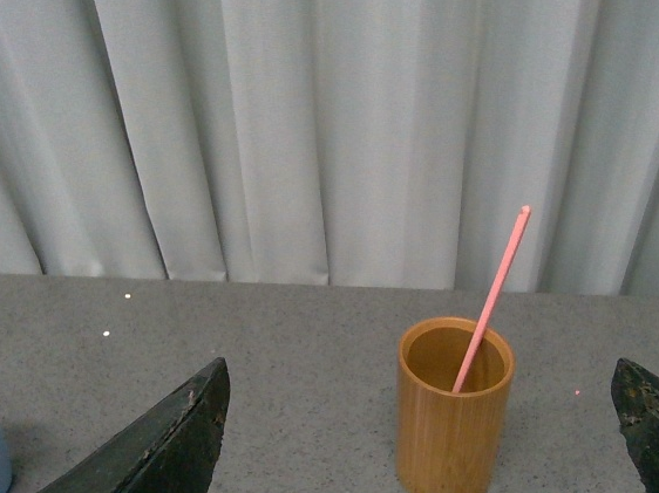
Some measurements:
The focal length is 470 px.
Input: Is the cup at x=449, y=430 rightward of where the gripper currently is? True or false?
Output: True.
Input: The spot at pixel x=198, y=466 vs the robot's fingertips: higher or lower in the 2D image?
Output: Lower.
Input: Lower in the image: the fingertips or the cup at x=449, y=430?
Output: The cup at x=449, y=430.
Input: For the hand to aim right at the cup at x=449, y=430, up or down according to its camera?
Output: Down.
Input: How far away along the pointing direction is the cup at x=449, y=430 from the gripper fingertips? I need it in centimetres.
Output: Approximately 14.0 cm.
